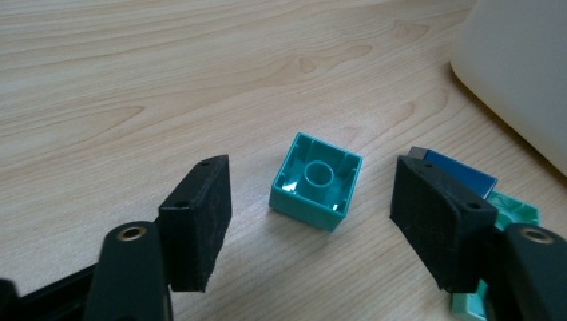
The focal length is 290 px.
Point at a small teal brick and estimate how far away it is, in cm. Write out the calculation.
Location: (313, 183)
Opposite edges: (301, 219), (330, 146)
Apparent span = sqrt((330 - 301)**2 + (219 - 146)**2) = 79 px
Physical span ~ 3.5 cm
Depth = focal length * physical span / apparent span = 290 * 3.5 / 79 = 12.8 cm
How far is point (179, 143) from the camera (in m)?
0.149
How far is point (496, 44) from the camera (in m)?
0.166
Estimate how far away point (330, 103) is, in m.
0.179
